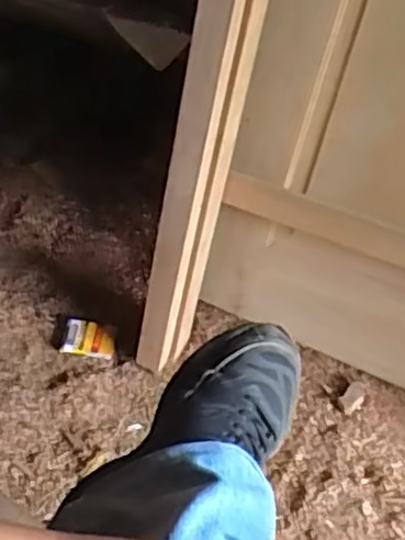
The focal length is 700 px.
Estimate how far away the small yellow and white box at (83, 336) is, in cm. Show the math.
Edges: (63, 334), (114, 343)
Real size ≈ 9.2 cm
Size in the image = √((114 - 63)² + (343 - 334)²) = 52 px
Distance = focal length · real size / size in the image = 700 · 9.2 / 52 = 123.8 cm
